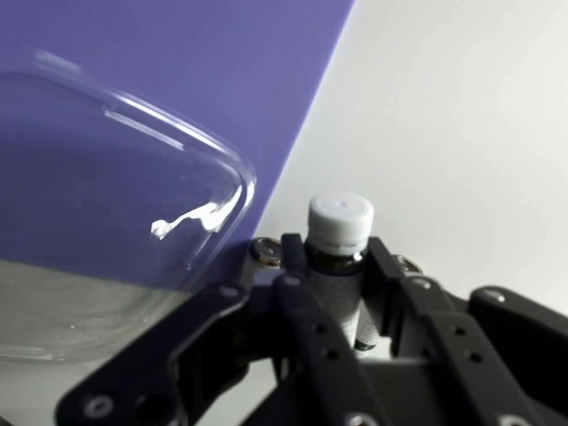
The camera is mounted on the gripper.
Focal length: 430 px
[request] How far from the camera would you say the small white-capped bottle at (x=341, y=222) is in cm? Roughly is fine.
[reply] Somewhere near 16cm.
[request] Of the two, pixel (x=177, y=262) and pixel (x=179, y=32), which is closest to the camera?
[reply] Pixel (x=179, y=32) sits closer.
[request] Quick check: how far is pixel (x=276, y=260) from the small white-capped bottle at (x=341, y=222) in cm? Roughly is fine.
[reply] That's roughly 9cm.
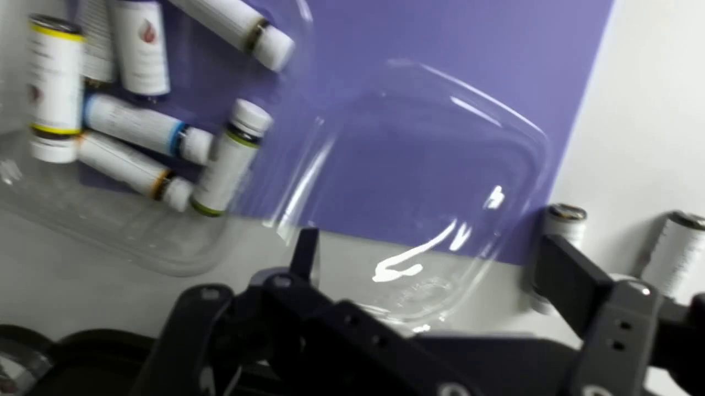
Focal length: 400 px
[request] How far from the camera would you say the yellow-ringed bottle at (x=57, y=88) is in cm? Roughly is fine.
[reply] Somewhere near 23cm.
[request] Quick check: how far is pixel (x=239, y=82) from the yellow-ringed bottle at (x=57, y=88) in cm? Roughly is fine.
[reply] That's roughly 10cm.
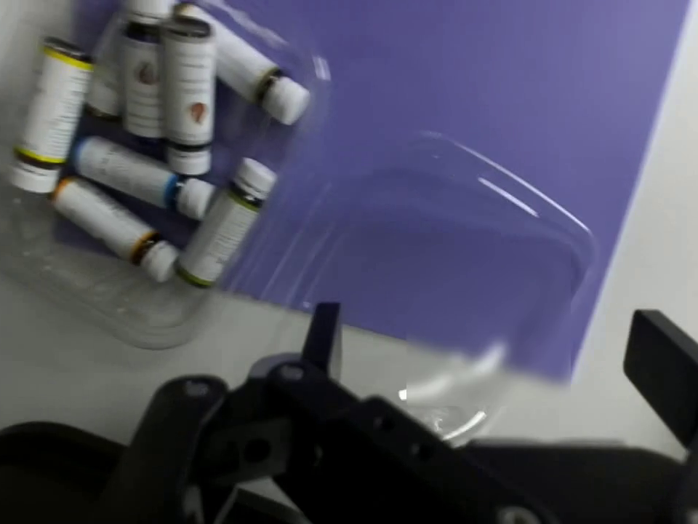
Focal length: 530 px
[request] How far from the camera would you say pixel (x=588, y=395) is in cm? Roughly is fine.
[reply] Somewhere near 32cm.
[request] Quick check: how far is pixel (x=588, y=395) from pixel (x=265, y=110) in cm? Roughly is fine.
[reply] That's roughly 26cm.
